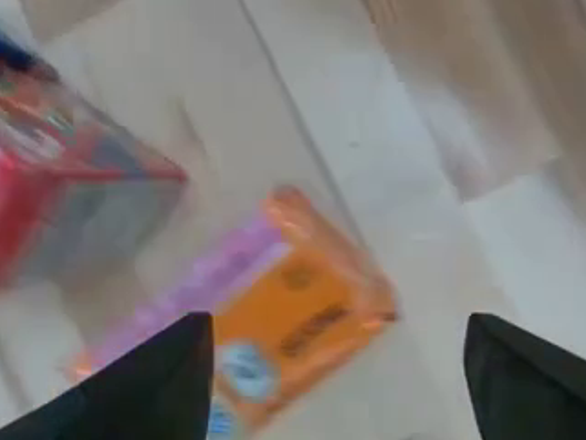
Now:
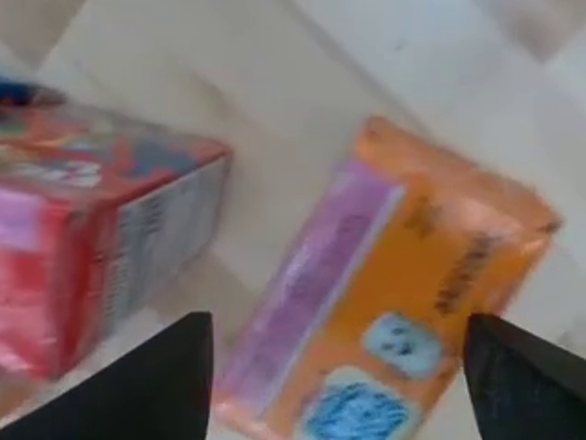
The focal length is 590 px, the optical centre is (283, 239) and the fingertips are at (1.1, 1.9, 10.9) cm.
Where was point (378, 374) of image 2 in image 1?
[218, 387]
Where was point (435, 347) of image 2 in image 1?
[269, 381]
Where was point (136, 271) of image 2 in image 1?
[61, 243]
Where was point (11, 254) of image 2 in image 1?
out of view
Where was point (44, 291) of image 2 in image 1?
out of view
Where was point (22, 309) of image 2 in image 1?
out of view
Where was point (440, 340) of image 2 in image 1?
[275, 376]
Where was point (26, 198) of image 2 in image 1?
out of view
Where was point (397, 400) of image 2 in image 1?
[225, 414]
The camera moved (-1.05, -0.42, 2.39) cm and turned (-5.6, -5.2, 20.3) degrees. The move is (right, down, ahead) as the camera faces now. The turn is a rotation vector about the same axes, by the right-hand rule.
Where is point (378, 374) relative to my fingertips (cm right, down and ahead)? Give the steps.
In image 1: (218, 387)
Lens distortion: small
Without the rotation = (218, 387) rotated by (5.6, 5.2, -20.3) degrees = (316, 332)
Disparity in x = 316 - 378 = -62 px
Pixels from centre = 316 - 283 = 33 px
Depth = (focal length × move right - pixels from centre × move ahead) / disparity = (590 × (-1.05) - 33 × 2.39) / (-62) = (-619.5 - 78.87) / (-62) = -698.37 / (-62) = 11.3 cm
Right of the camera = (x - centre x) × depth / focal length = (378 - 283) × 11.3 / 590 = 1.8 cm
Down from the camera = (y - centre y) × depth / focal length = (374 - 239) × 11.3 / 590 = 2.6 cm
From the fingertips = (right, down, depth) - fingertips = (1.8, 2.6, 11.3) - (1.1, 1.9, 10.9) = (0.7, 0.7, 0.4) cm
Is that point where the fingertips would close? yes
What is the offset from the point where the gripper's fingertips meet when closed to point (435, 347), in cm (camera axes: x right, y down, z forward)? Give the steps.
In image 1: (269, 381)
Lens distortion: small
Without the rotation = (269, 381) rotated by (5.6, 5.2, -20.3) degrees = (361, 310)
Disparity in x = 361 - 435 = -74 px
Pixels from centre = 361 - 283 = 78 px
Depth = (focal length × move right - pixels from centre × move ahead) / disparity = (590 × (-1.05) - 78 × 2.39) / (-74) = (-619.5 - 186.42) / (-74) = -805.92 / (-74) = 10.9 cm
Right of the camera = (x - centre x) × depth / focal length = (435 - 283) × 10.9 / 590 = 2.8 cm
Down from the camera = (y - centre y) × depth / focal length = (347 - 239) × 10.9 / 590 = 2.0 cm
From the fingertips = (right, down, depth) - fingertips = (2.8, 2.0, 10.9) - (1.1, 1.9, 10.9) = (1.7, 0.1, 0.0) cm
Is that point where the fingertips would close? yes
